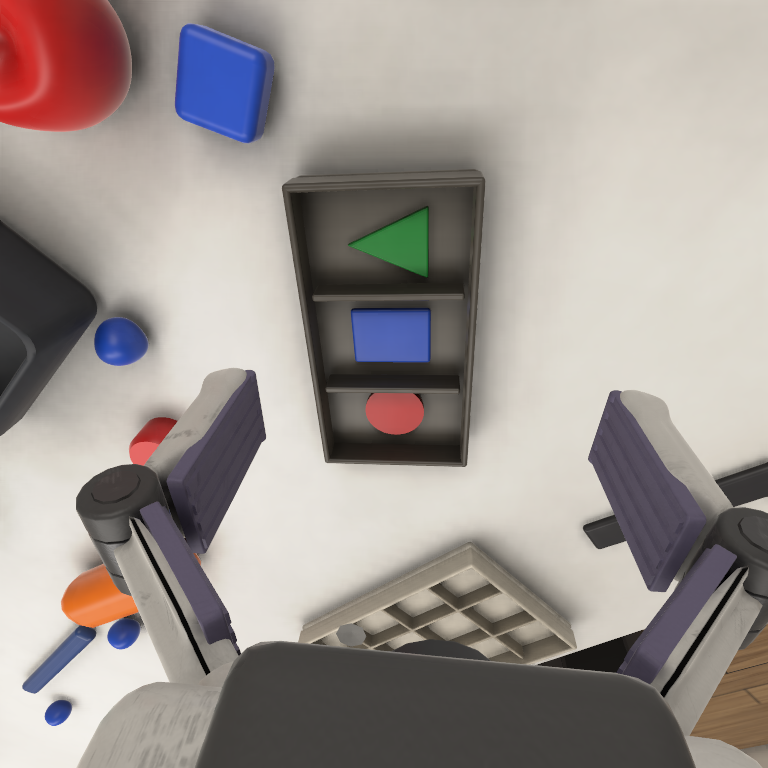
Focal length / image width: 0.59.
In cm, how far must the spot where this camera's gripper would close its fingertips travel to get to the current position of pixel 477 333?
8.4

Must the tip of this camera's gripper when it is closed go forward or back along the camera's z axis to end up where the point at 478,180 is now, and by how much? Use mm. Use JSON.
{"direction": "forward", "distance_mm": 20}

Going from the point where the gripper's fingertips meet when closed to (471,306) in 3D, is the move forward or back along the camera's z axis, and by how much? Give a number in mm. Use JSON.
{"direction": "forward", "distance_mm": 44}

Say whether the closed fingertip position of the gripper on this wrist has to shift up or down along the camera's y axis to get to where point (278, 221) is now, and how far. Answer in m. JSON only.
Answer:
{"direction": "up", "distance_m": 0.074}

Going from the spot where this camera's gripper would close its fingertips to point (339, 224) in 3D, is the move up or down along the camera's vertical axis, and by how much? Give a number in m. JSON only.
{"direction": "up", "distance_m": 0.070}

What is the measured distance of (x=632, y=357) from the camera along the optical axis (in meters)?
0.21

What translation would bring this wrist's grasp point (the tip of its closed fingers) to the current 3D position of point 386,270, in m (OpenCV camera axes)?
(-0.011, -0.054, 0.054)

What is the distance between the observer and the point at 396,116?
0.17m

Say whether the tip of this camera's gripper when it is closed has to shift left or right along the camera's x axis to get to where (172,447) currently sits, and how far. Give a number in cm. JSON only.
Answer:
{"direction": "left", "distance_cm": 5.9}

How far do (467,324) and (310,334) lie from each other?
0.07m

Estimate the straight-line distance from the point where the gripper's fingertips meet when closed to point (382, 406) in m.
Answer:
0.09

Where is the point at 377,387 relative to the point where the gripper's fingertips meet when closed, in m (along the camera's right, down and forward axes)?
(-0.015, -0.007, 0.072)

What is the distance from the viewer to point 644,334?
0.659 feet

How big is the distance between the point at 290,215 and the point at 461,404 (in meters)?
0.11

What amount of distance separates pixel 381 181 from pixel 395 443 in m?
0.13

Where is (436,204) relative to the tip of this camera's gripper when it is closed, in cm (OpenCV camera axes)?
(0.7, -7.5, 3.8)

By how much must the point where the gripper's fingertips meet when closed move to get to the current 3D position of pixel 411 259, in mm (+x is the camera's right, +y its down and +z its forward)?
(-1, -57, 47)

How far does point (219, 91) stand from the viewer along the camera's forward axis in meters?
0.15

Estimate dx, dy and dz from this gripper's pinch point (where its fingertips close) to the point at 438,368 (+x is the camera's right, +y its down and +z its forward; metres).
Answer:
(0.013, -0.015, 0.077)

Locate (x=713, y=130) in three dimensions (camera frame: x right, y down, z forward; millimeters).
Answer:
(111, -86, 158)
